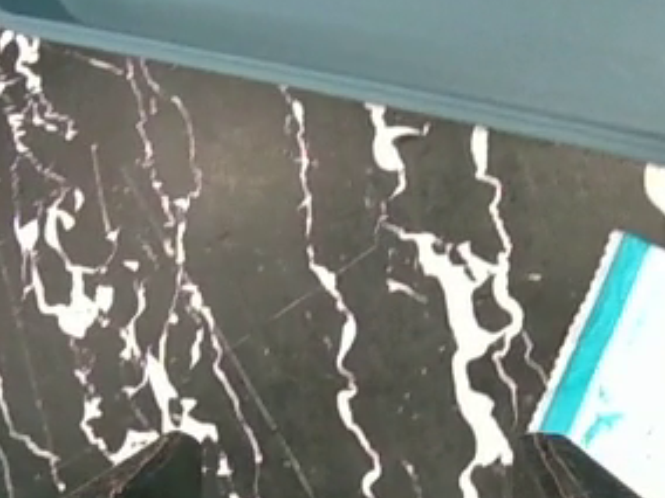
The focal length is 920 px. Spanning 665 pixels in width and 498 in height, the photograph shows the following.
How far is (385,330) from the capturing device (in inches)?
9.62

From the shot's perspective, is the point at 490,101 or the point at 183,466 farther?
the point at 490,101

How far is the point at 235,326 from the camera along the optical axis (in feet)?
0.874

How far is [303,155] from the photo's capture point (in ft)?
0.819

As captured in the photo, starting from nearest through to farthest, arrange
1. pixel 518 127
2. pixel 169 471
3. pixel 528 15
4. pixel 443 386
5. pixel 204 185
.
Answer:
1. pixel 169 471
2. pixel 518 127
3. pixel 528 15
4. pixel 443 386
5. pixel 204 185

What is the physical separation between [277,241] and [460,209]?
0.177 ft

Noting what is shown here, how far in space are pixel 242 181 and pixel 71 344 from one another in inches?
3.31

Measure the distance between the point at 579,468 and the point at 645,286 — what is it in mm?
103

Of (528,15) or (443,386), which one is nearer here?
(528,15)

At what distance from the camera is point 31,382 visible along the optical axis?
1.003 feet

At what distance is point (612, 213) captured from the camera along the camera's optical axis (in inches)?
8.41

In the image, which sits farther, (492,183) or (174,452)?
(492,183)

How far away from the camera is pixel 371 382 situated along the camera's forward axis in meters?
0.248

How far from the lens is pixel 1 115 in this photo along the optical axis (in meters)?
0.297

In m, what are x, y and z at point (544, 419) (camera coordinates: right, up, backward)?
(0.053, -0.043, -0.224)

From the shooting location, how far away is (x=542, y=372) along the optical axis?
0.225 metres

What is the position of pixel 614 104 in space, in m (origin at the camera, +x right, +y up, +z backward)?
(0.064, 0.033, -0.210)

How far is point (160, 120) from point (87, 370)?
83 millimetres

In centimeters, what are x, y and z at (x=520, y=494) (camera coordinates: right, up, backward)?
(2.9, -3.8, -13.8)

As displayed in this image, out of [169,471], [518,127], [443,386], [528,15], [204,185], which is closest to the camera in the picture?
[169,471]

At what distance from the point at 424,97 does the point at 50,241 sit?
0.145m

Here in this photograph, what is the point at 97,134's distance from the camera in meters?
0.281

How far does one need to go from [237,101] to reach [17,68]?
0.258 ft
